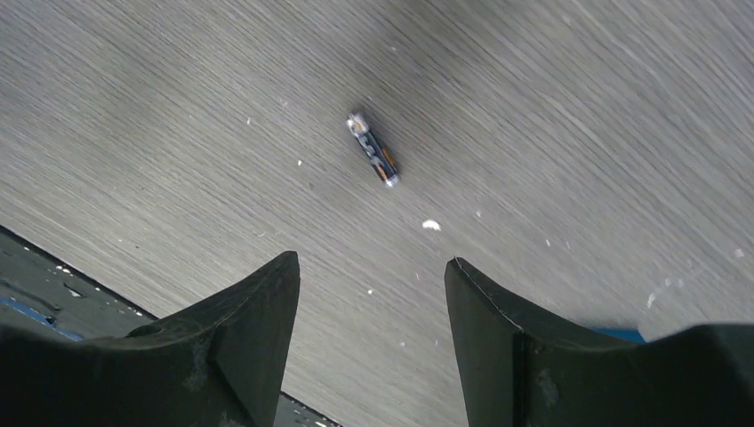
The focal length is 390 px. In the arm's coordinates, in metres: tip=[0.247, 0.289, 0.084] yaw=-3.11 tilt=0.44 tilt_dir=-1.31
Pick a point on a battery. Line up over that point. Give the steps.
Battery: at (375, 150)
Going straight down, the gripper lands at: (388, 187)
Error right in the image ~ -0.006 m
Error up in the image ~ 0.023 m
Image right, in the arm's axes = (cos(yaw), sin(yaw)) = (cos(-3.11), sin(-3.11)) = (-1.000, -0.032)
Image up, in the arm's axes = (-sin(yaw), cos(yaw)) = (0.032, -1.000)
Move = error right * image right + error up * image up = -0.006 * (-1.000, -0.032) + 0.023 * (0.032, -1.000) = (0.007, -0.023) m
New position = tip + move = (0.247, 0.289) + (0.007, -0.023) = (0.254, 0.266) m
Distance to move = sqrt(0.007**2 + (-0.023)**2) = 0.024 m
Lined up to begin with (within 0.02 m)? 0.024 >= 0.02, so no
